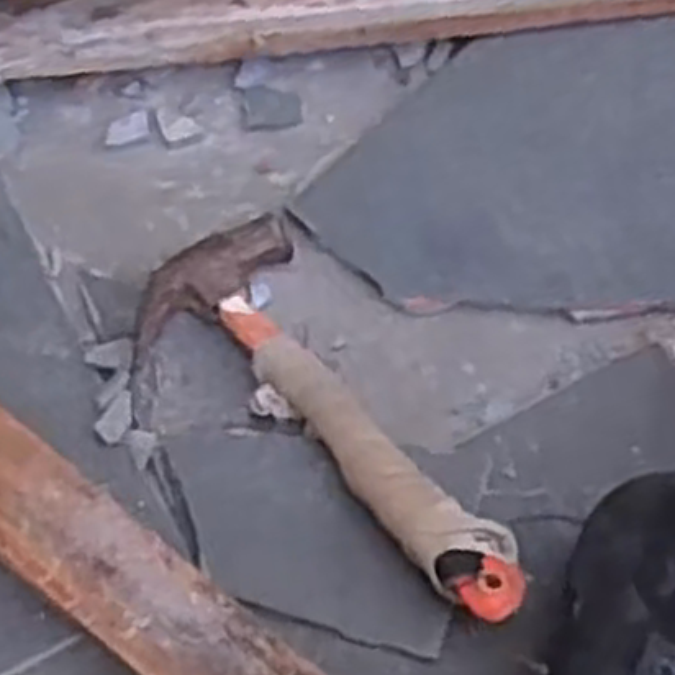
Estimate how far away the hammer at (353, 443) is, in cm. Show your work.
Edges: (209, 234), (494, 624)
Actual size across the view ≈ 27.0 cm
Size in pixels = sqrt((494 - 209)^2 + (624 - 234)^2) = 483 px
Focal length ≈ 1280 px
Distance from the camera = focal length * actual size / size in pixels = 1280 * 27.0 / 483 = 71.6 cm
